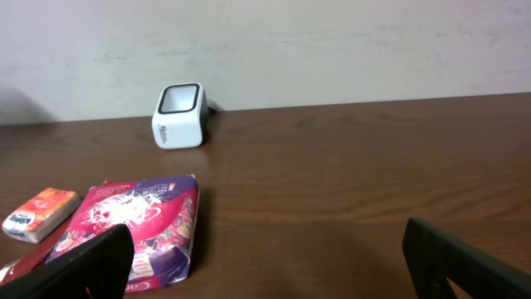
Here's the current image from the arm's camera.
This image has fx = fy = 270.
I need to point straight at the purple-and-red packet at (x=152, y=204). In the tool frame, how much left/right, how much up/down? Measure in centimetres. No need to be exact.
11 to the left and 10 down
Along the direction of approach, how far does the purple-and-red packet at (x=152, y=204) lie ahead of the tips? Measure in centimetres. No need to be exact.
15
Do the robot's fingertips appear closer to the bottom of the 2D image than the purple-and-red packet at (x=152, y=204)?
yes
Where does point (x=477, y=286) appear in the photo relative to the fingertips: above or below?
below
